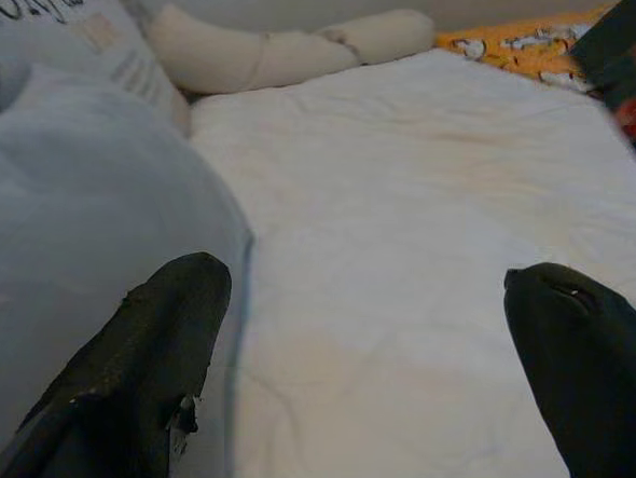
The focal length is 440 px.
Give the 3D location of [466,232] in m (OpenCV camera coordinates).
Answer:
(0.167, -0.007, 0.488)

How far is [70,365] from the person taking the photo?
65 millimetres

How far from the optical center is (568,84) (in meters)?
0.816

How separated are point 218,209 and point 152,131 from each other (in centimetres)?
8.5

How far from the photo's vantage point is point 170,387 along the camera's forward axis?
2.82 inches

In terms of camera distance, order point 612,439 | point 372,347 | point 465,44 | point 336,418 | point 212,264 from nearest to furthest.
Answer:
point 612,439 → point 212,264 → point 336,418 → point 372,347 → point 465,44

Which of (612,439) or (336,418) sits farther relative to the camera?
(336,418)

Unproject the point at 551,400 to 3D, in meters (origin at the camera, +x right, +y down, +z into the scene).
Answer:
(0.043, 0.030, 0.079)

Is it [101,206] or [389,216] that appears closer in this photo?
[101,206]

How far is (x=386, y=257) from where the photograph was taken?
1.533 feet

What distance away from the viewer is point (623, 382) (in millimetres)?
62

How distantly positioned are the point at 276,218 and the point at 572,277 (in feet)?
1.636

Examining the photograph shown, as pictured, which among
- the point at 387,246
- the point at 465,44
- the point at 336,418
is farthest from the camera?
the point at 465,44

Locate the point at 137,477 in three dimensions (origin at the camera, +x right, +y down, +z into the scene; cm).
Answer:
(-2.7, 3.5, 6.5)

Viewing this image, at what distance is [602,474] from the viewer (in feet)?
0.215

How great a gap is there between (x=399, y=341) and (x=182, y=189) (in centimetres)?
21.7

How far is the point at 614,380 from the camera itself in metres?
0.064

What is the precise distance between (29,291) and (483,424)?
28.3 centimetres

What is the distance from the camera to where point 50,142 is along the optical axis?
0.868 feet

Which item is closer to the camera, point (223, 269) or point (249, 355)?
point (223, 269)

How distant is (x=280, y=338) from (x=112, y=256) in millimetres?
179

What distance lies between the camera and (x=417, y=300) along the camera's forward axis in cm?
40.6

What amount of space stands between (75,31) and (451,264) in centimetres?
54.3
